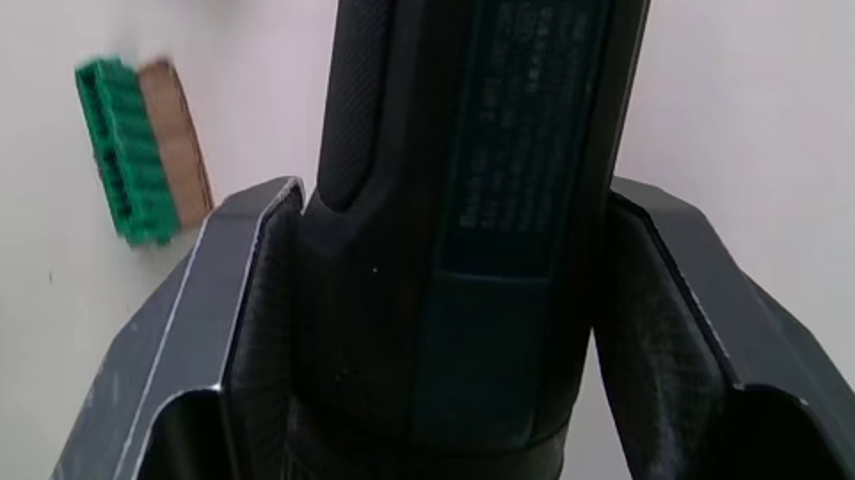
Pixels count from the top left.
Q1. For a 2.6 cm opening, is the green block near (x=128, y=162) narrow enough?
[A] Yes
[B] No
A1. A

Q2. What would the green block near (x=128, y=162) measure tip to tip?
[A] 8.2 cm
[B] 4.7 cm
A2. B

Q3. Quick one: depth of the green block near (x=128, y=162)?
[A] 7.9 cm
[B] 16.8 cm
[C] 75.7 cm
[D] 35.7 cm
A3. B

